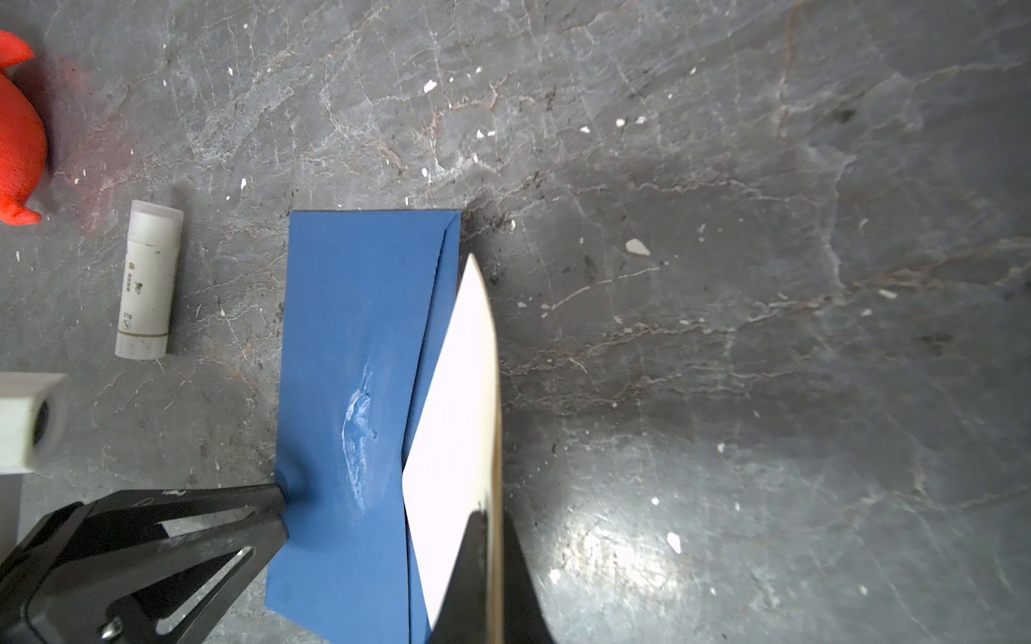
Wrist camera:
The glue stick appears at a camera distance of 9 inches.
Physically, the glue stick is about 4 inches in length.
